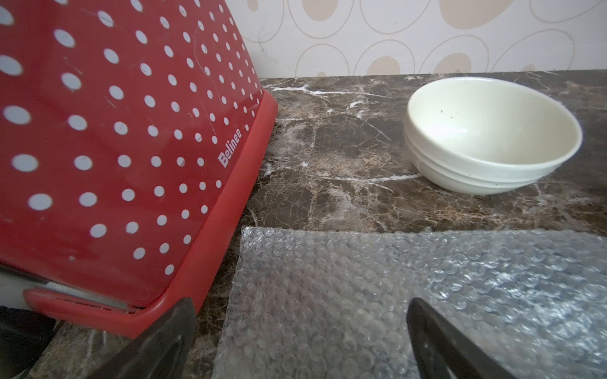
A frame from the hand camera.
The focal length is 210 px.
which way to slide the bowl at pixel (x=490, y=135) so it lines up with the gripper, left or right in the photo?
Left.
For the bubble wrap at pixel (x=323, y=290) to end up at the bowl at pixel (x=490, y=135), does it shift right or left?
Right.
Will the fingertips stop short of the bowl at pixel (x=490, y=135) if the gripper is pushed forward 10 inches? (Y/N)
N.
